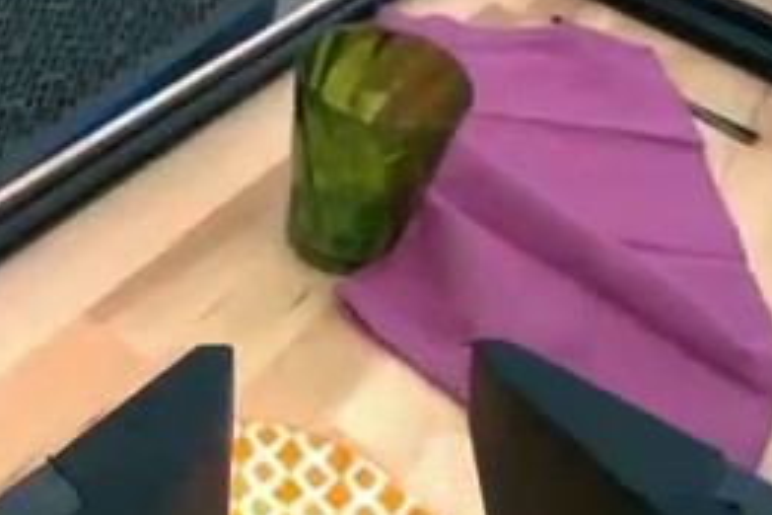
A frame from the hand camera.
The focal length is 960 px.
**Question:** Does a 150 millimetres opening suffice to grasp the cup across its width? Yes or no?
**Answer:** yes

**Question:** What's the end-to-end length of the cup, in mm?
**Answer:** 130 millimetres

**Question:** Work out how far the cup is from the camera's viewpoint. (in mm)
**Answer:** 462 millimetres

